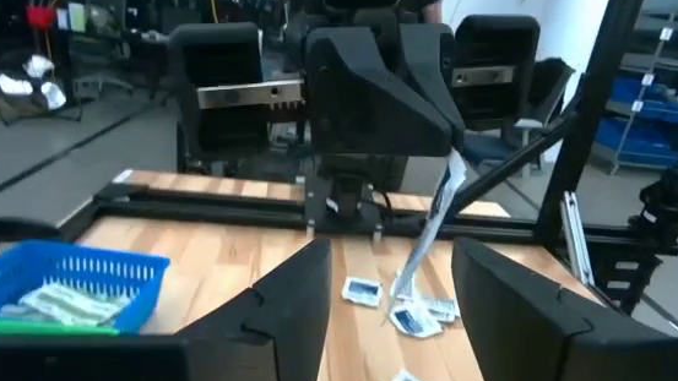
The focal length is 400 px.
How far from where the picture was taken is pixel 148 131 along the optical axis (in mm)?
3778

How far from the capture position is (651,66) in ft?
12.393

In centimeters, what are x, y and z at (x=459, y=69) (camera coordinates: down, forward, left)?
(-6.8, 21.8, -6.7)

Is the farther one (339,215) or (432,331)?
(339,215)

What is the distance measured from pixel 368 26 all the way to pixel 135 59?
5.021 metres

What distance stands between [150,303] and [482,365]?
398 millimetres

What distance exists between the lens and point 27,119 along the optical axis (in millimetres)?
3649

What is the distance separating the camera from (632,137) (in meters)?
3.884

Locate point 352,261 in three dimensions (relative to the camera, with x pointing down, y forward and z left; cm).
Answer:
(10.1, 56.7, -2.0)

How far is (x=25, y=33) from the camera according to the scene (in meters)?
3.862

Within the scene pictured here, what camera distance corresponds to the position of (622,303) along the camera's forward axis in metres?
0.719

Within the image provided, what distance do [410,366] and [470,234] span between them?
1.064ft

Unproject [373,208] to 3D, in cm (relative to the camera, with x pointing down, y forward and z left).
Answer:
(3.1, 67.1, -5.9)

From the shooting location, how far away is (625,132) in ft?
12.599

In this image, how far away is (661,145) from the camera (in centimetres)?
383.6

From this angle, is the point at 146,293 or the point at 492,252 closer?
the point at 492,252

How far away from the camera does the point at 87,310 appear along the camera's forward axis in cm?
38.6

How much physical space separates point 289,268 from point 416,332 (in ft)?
1.304

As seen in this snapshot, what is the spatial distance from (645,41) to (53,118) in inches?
229.65

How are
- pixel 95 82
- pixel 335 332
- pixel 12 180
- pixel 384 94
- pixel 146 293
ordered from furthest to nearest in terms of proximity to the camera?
pixel 95 82
pixel 12 180
pixel 335 332
pixel 146 293
pixel 384 94

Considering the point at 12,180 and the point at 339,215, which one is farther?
the point at 12,180

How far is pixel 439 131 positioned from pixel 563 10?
449.5 cm

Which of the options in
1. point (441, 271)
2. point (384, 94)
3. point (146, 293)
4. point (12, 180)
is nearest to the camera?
point (384, 94)
